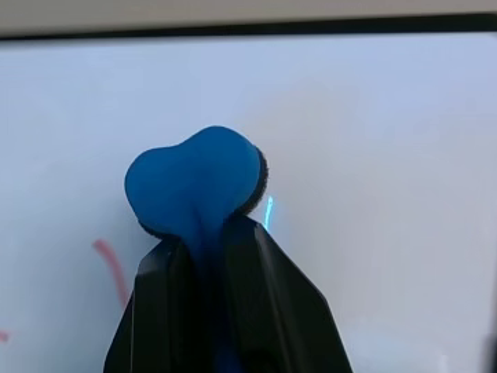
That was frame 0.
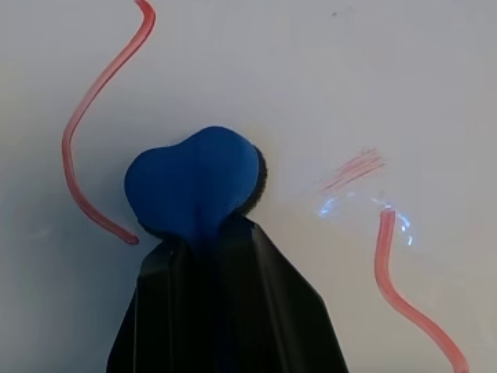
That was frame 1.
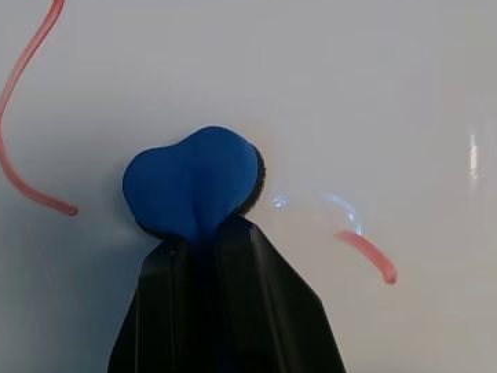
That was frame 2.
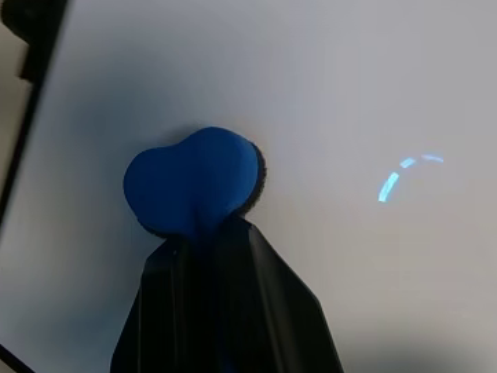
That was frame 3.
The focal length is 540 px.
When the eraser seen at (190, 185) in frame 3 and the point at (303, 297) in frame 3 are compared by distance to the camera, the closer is the point at (303, 297) in frame 3.
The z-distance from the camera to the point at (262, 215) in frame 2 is 0.147 metres.
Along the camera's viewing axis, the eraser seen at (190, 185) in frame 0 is 0.129 metres out.
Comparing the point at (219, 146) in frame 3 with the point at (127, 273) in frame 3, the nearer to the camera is the point at (219, 146) in frame 3.
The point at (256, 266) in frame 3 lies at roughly 0.099 metres from the camera.
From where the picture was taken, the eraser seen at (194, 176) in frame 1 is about 0.131 metres away.
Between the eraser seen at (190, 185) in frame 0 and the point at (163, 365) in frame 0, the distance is 0.052 metres.
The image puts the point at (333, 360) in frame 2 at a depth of 0.084 metres.
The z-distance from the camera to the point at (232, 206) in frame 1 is 0.127 metres.
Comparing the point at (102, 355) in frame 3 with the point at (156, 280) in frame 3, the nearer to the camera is the point at (156, 280) in frame 3.
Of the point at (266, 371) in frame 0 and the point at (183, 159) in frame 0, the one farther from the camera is the point at (183, 159) in frame 0.
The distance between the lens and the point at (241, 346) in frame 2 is 0.086 metres.
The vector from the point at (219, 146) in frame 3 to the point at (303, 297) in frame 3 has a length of 0.049 metres.
